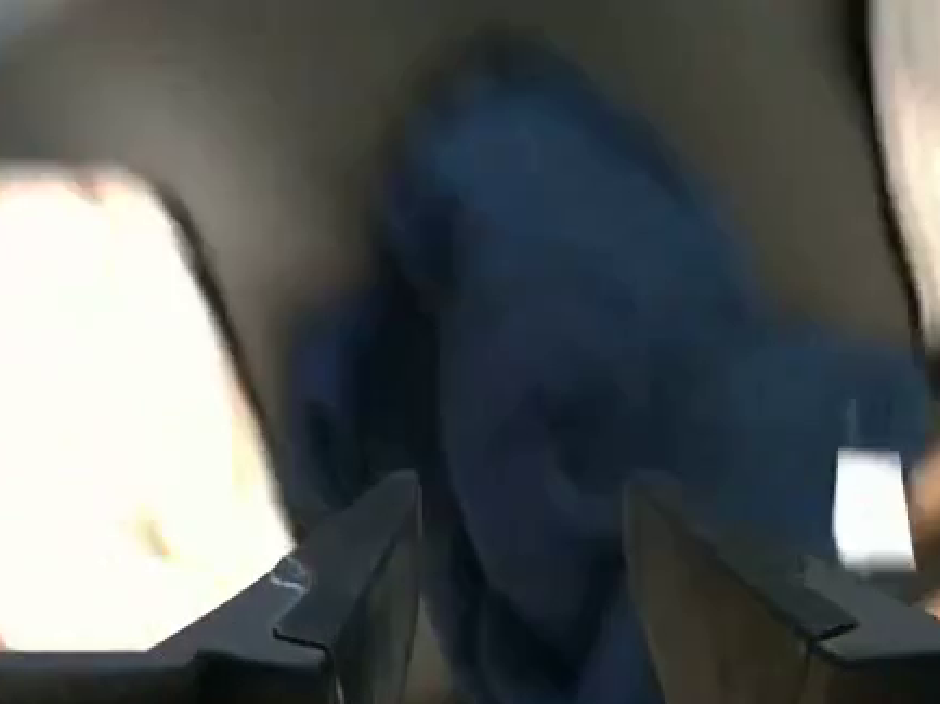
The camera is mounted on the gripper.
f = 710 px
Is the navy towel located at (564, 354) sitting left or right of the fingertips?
The lateral correction needed for the navy towel located at (564, 354) is to the right.
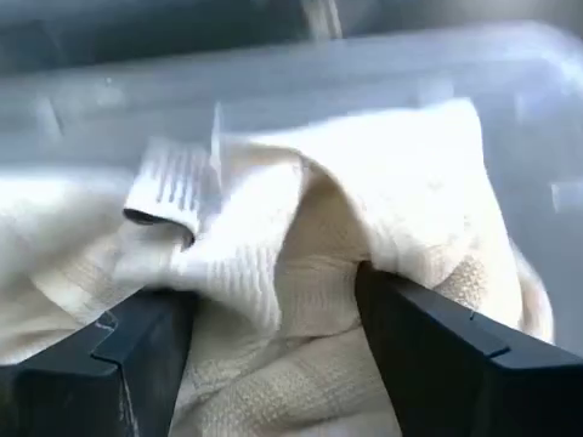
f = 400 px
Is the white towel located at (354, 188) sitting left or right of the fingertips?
The lateral correction needed for the white towel located at (354, 188) is to the right.
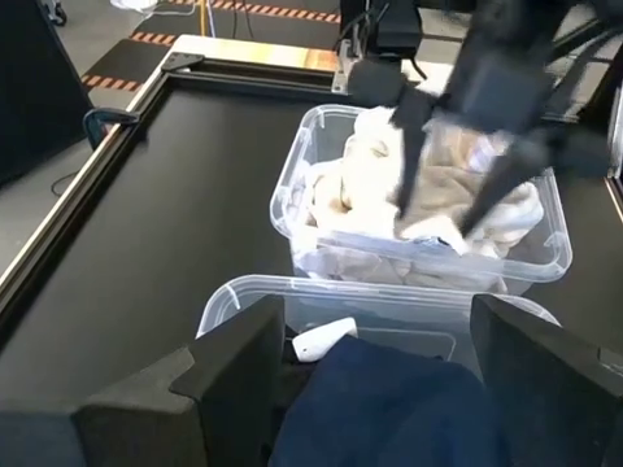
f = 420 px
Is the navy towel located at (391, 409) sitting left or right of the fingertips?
The lateral correction needed for the navy towel located at (391, 409) is to the right.
